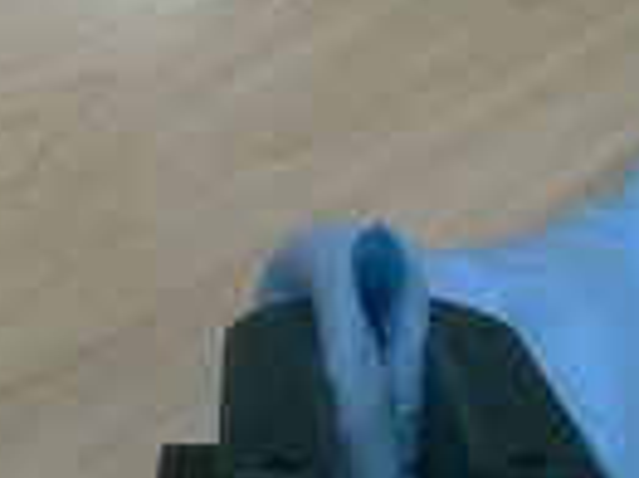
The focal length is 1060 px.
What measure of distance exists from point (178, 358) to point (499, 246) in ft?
0.28

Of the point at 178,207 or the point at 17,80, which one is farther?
the point at 17,80

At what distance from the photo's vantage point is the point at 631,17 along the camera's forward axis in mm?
317

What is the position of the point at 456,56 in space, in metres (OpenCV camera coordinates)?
(0.038, -0.051, 0.307)

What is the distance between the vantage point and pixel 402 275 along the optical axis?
0.12 metres

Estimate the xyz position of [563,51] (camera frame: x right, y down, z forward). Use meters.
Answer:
(0.068, -0.052, 0.309)

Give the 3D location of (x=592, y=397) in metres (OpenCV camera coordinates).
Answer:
(0.060, 0.036, 0.238)

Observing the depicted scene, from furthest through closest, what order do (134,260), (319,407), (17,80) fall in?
(17,80) > (134,260) > (319,407)

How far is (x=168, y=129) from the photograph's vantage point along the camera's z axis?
28.9 cm

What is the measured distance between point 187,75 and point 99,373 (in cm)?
9.5

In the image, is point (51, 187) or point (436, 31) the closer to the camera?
point (51, 187)

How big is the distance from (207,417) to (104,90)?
10.4 cm

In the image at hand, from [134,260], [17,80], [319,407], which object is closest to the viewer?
[319,407]

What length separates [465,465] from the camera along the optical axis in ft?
0.27

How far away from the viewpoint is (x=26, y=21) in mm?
310

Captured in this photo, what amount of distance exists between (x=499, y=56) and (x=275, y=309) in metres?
0.20

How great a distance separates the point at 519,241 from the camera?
268 mm

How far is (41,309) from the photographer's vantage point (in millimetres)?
255

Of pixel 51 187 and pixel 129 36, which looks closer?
pixel 51 187

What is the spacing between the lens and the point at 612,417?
0.24 meters

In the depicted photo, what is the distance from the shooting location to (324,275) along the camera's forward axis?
0.12 m

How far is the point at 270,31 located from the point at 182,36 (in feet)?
0.08

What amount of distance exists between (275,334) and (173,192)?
0.17 metres
